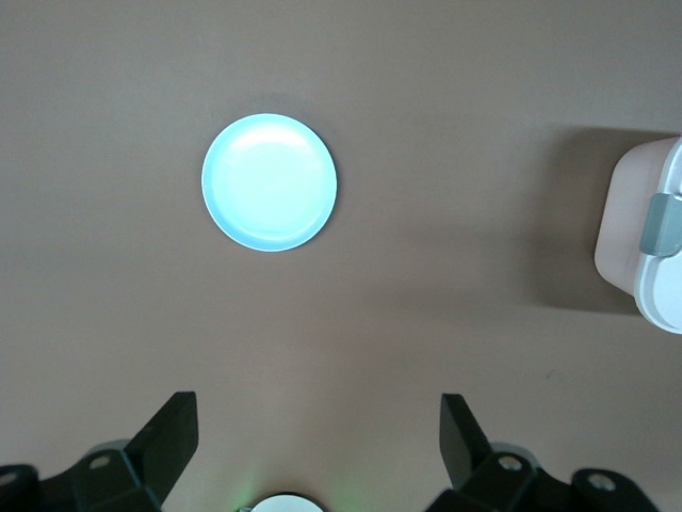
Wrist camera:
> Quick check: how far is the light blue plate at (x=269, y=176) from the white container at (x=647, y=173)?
46.5 centimetres.
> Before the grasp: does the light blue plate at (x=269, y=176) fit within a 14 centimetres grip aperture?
No.
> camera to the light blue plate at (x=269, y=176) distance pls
57.5 centimetres.
